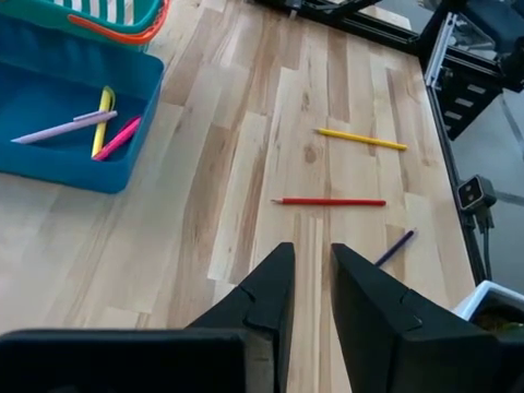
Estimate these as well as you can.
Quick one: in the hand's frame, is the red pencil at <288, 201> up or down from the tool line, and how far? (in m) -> Down by 0.109 metres.
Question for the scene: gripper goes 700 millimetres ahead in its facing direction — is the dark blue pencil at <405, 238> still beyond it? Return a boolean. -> False
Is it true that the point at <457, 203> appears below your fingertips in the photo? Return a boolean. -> False.
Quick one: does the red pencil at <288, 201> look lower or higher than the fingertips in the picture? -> Higher.
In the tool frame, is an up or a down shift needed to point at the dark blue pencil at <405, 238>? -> Down.
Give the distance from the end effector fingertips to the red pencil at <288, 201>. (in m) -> Approx. 0.364 metres.
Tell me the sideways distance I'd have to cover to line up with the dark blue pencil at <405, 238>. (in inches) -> Right by 6.2 inches.
